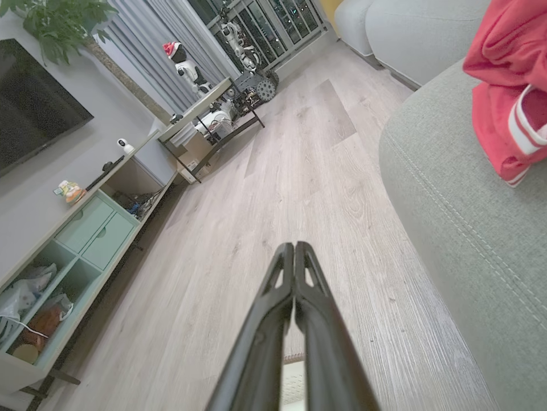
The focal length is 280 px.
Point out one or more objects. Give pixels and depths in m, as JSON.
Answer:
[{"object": "TV cabinet", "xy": [60, 250], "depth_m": 1.536}]

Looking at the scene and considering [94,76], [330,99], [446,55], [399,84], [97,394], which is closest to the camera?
[446,55]

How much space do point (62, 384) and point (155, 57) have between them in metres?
3.317

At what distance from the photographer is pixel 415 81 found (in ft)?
3.233

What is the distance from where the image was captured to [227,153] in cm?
262.4

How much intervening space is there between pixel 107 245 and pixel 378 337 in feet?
5.405

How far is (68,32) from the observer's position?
93.67 inches

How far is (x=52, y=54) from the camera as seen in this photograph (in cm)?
238.9

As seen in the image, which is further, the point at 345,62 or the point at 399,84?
the point at 345,62

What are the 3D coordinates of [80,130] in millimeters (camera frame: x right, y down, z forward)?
(-1538, -599, 2369)

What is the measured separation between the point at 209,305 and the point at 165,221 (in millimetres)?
1367

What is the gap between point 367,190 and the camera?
3.101 feet

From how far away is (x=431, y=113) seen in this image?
0.375 meters

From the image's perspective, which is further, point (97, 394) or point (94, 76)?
point (94, 76)

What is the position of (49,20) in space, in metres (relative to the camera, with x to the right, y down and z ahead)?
(-1.770, -1.459, 2.304)

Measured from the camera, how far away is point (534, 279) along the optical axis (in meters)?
0.183

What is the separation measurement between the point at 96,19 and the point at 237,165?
5.804 feet

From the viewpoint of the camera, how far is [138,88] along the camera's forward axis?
2820 millimetres
